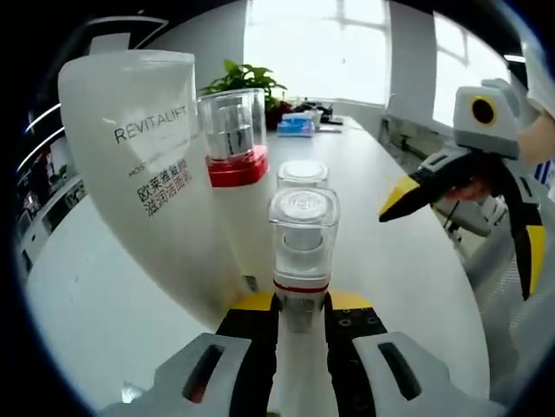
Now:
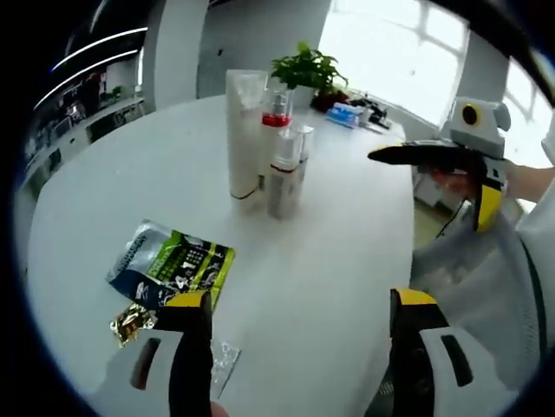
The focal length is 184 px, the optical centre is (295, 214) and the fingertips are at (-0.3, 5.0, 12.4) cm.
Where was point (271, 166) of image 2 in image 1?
[279, 286]
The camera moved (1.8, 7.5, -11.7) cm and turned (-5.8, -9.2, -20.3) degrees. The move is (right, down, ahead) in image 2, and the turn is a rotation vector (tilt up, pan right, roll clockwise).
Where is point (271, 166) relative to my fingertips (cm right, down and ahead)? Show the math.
Same point in image 1: (279, 286)
Lens distortion: small
Without the rotation = (279, 286) rotated by (5.8, 9.2, 20.3) degrees = (288, 261)
Parallax in y = 261 - 166 = 95 px
Pixels from centre = 261 - 214 = 47 px
Depth = (focal length * move down - pixels from centre * move ahead) / parallax = (184 * 7.5 - 47 * (-11.7)) / 95 = (1380 - (-549.9)) / 95 = 1929.9 / 95 = 20.3 cm
Right of the camera = (x - centre x) * depth / focal length = (271 - 295) * 20.3 / 184 = -2.6 cm
Down from the camera = (y - centre y) * depth / focal length = (166 - 214) * 20.3 / 184 = -5.3 cm
From the fingertips = (right, down, depth) - fingertips = (-2.6, -5.3, 20.3) - (-0.3, 5.0, 12.4) = (-2.3, -10.3, 7.9) cm
Is that point where the fingertips would close? no
